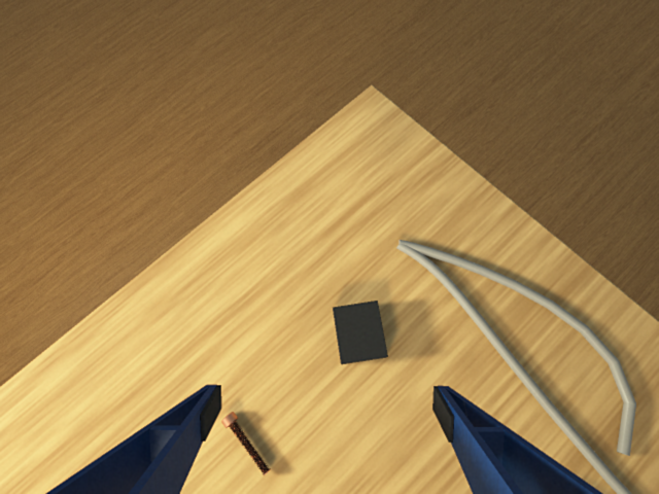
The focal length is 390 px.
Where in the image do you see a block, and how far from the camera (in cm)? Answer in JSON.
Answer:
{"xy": [359, 332], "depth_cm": 24.8}

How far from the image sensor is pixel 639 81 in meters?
1.206

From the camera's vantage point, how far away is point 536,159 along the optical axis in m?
1.143

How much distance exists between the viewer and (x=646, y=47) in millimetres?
1244

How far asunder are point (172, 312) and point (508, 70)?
1.329 meters

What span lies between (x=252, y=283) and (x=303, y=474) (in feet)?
0.412

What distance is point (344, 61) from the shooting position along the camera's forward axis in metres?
1.290

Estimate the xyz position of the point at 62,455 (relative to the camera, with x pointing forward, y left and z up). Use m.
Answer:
(0.249, 0.170, -0.133)

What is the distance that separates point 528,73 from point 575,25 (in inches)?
10.13

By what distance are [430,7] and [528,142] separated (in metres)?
0.592

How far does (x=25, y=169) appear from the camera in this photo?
48.21 inches

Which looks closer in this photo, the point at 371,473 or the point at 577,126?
the point at 371,473

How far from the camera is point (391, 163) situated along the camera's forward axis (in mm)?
302

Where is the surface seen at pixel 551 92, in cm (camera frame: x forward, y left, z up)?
(121.2, -68.5, 47.9)

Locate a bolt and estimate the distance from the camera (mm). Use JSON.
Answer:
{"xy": [244, 440], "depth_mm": 241}

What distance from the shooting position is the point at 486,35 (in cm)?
129.2

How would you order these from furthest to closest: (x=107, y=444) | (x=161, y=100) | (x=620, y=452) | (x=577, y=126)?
(x=161, y=100) > (x=577, y=126) > (x=107, y=444) > (x=620, y=452)

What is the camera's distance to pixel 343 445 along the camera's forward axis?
0.243 m

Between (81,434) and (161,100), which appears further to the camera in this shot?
(161,100)
